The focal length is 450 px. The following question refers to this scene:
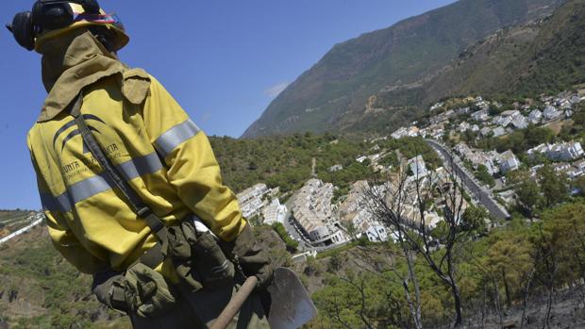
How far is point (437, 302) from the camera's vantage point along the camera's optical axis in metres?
17.3

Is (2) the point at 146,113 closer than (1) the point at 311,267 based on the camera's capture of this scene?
Yes

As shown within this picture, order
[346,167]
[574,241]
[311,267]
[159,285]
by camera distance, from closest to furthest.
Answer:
[159,285], [574,241], [311,267], [346,167]

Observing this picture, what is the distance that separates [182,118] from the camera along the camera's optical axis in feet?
5.43

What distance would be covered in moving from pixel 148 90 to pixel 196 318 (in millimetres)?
888

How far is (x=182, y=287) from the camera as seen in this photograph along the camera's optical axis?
1653mm

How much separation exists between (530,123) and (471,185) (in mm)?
27806

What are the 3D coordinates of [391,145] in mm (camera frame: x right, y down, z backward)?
(14872, -2846, -67688)

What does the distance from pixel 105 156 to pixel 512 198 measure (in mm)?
48144

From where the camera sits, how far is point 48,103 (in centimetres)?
167

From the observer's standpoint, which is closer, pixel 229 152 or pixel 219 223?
pixel 219 223

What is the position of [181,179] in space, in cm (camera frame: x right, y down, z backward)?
(-38, 5, -154)

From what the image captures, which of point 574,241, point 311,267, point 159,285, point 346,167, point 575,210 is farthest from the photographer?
point 346,167

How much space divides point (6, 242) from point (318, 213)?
119ft

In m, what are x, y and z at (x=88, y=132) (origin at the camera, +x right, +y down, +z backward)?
(-0.73, -0.12, -1.61)

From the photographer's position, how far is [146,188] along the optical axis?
1626 millimetres

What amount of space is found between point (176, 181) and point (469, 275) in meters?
22.0

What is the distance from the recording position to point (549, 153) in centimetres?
5453

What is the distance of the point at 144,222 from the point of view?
1.63 m

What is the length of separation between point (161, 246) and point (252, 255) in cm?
34

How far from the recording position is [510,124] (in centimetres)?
7688

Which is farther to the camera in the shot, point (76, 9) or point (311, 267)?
point (311, 267)

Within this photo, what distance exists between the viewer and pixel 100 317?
3097cm
